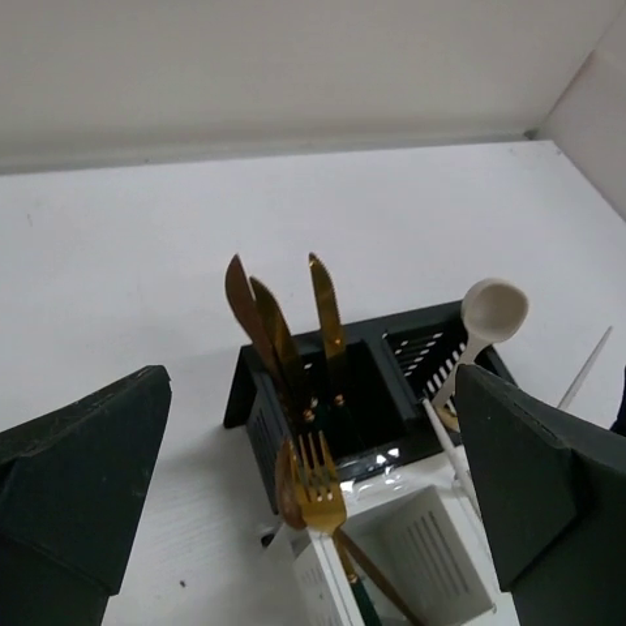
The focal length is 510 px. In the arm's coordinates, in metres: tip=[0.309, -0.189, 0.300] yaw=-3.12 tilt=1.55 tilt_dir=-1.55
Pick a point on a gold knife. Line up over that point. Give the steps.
Gold knife: pixel (322, 286)
Going straight down, the gripper lands at: (220, 579)
Error right in the image ≈ 0.031 m
Error up in the image ≈ 0.137 m
Image right, in the arm's axes = (cos(yaw), sin(yaw)) = (cos(-3.12), sin(-3.12)) = (-1.000, -0.022)
Image up, in the arm's axes = (-sin(yaw), cos(yaw)) = (0.022, -1.000)
Move = error right × image right + error up × image up = 0.031 × (-1.000, -0.022) + 0.137 × (0.022, -1.000) = (-0.028, -0.138) m
Goal = tip + move = (0.309, -0.189) + (-0.028, -0.138) = (0.281, -0.327) m
Distance to move = √((-0.028)² + (-0.138)²) = 0.141 m
Lined up before moving (within 0.02 m)? 0.141 ≥ 0.02, so no
